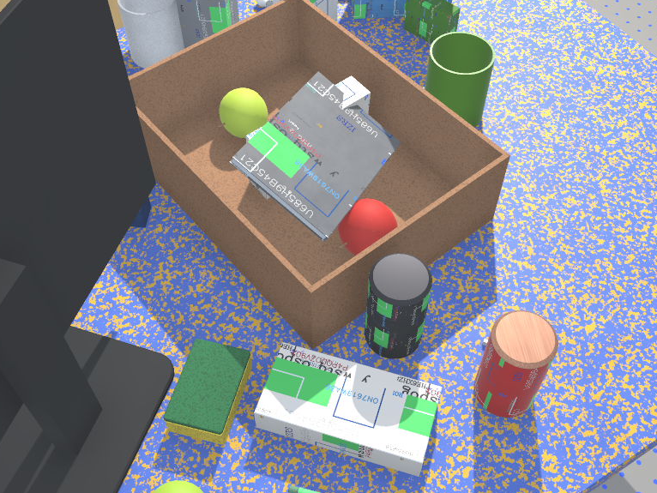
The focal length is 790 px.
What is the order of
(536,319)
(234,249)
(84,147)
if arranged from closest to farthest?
(84,147) < (536,319) < (234,249)

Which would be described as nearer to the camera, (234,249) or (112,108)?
(112,108)

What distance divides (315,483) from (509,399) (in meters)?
0.219

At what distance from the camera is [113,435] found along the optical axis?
83.6cm

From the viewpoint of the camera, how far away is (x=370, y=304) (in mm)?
843

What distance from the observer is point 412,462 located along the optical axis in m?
0.796

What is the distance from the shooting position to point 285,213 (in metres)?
1.023

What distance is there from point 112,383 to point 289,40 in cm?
55.9

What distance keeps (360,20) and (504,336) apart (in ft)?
2.191

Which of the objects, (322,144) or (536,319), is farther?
(322,144)

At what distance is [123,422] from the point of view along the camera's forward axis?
0.845 meters

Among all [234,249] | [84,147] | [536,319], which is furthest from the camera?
[234,249]

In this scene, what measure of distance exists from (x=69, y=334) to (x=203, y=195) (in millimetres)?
221

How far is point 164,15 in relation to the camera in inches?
44.16

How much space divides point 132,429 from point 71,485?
81mm

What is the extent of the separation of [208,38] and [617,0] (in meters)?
1.726

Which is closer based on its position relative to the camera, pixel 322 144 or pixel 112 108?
pixel 112 108

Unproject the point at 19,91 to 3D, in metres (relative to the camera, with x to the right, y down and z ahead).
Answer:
(-0.239, -0.120, 0.613)

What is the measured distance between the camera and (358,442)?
0.802 metres

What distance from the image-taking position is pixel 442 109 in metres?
0.974

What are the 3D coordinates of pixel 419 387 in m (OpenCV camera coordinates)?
(0.097, 0.149, 0.839)

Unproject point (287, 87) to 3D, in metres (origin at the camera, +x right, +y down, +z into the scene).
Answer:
(-0.060, -0.233, 1.162)

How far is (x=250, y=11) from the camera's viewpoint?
4.172 ft
